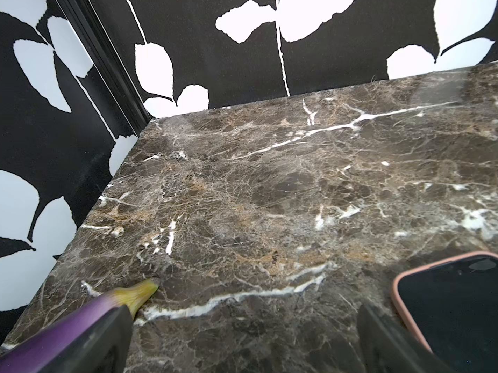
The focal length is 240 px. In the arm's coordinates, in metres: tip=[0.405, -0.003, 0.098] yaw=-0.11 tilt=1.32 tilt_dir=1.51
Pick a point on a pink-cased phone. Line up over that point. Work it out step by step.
Pink-cased phone: pixel (399, 304)
Going straight down, the gripper lands at: (271, 371)
Gap right in the picture ≈ 0.088 m
Gap up in the picture ≈ 0.027 m
Picture right, in the arm's axes = (cos(yaw), sin(yaw)) = (cos(-0.11), sin(-0.11)) = (0.994, -0.110)
Picture up, in the arm's axes = (-sin(yaw), cos(yaw)) = (0.110, 0.994)
Move = gap right * picture right + gap up * picture up = 0.088 * (0.994, -0.110) + 0.027 * (0.110, 0.994) = (0.090, 0.017) m
Goal = tip + move = (0.405, -0.003) + (0.090, 0.017) = (0.495, 0.014) m
Length of the move = sqrt(0.090^2 + 0.017^2) = 0.092 m
Lined up to begin with (within 0.02 m)? 0.092 >= 0.02, so no
